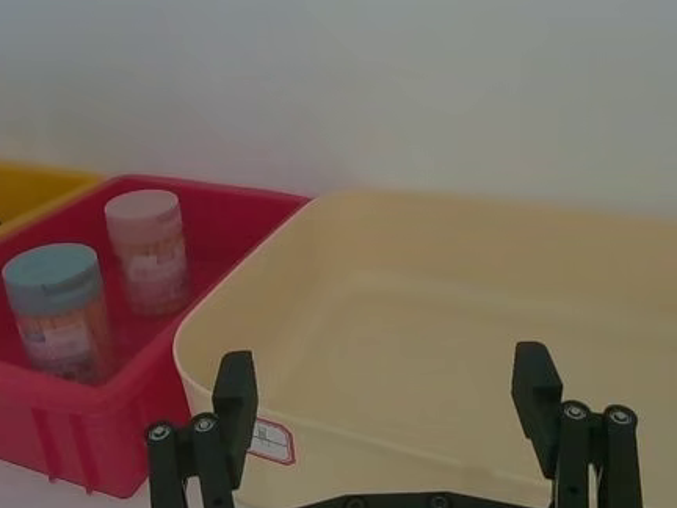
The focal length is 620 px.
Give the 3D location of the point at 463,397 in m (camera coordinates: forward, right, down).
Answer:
(0.374, 0.076, 0.087)

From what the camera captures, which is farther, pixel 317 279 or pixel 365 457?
pixel 317 279

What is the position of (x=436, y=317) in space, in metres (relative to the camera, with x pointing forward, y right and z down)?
(0.442, 0.070, 0.045)

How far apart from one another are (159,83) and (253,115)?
83mm

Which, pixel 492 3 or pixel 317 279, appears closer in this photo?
pixel 492 3

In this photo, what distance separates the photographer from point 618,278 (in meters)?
0.419

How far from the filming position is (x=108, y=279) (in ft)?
1.576

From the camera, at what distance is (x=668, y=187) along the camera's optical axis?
0.390 m

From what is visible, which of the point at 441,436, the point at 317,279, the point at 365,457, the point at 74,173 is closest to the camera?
the point at 365,457

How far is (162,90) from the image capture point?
0.491 metres

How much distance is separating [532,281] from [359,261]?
13.0 cm

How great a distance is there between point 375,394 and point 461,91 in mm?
206

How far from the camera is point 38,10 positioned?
49.1 centimetres

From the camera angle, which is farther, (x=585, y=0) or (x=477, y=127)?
(x=477, y=127)

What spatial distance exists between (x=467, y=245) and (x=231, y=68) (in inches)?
8.73

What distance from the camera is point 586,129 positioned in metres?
0.388

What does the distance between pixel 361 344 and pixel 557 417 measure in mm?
272

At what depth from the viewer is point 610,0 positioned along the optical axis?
0.349 metres

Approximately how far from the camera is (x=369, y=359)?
40.5cm

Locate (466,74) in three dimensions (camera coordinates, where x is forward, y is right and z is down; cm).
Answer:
(40.1, 8.5, -11.9)

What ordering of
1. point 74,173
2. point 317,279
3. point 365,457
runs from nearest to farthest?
point 365,457
point 317,279
point 74,173

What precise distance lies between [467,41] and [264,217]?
0.650ft

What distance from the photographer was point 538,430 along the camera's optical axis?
15.4 cm
